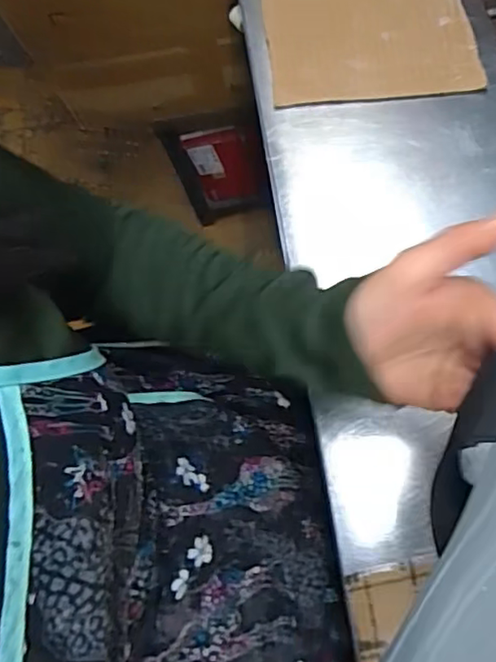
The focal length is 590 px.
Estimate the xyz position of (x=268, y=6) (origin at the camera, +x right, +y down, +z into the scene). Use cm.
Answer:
(1.9, -31.6, 52.9)

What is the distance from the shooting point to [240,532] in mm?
435

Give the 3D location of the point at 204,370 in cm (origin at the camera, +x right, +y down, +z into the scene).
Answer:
(-3.0, 2.6, 48.4)

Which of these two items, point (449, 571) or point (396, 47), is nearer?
point (449, 571)

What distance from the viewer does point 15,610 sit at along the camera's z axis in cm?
23.9

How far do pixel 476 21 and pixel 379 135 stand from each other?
0.533 feet

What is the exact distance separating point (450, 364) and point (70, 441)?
172 millimetres

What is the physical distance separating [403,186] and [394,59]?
0.12m

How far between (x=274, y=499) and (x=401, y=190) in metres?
0.26

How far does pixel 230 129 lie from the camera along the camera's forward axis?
1051 millimetres

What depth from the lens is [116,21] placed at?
75.8cm

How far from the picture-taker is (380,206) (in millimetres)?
477

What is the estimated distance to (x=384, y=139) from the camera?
473mm

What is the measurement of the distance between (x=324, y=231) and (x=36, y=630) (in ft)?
1.11

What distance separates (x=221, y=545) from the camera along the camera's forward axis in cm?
42.4

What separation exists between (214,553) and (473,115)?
15.48 inches

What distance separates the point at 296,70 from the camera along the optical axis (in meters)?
0.50

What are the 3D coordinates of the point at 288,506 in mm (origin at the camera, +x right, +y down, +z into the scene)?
(35, 124, 466)

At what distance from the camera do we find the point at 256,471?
0.46 metres
